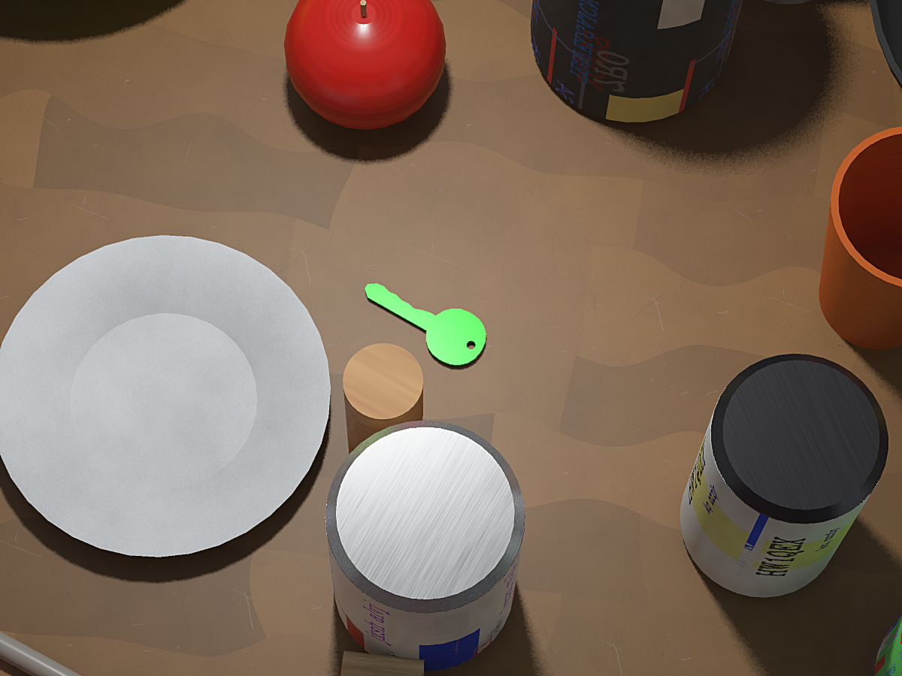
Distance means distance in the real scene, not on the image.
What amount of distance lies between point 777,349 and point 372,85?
0.674 feet

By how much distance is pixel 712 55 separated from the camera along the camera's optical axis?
105.0 centimetres

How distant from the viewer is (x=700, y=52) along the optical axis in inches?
40.77

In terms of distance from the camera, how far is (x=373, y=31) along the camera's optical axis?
103.3 cm

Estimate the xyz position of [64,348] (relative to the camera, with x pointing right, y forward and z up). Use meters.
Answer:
(-0.163, 1.042, -0.004)

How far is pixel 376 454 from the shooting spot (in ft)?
3.025

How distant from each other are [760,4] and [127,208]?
0.973ft

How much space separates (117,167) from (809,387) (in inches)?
13.15

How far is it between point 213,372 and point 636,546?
0.629ft

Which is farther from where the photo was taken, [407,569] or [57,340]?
[57,340]

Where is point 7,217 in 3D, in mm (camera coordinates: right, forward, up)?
(-192, 1071, 52)

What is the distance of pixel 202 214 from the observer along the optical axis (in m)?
1.073

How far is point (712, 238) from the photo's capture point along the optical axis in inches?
42.22

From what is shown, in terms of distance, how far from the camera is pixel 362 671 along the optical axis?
973 millimetres

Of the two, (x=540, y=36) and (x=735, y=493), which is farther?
(x=540, y=36)

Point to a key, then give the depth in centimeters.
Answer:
(438, 328), 105.3 centimeters

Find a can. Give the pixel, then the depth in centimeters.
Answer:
(782, 474), 90.9 centimeters

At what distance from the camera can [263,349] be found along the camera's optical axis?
41.07 inches
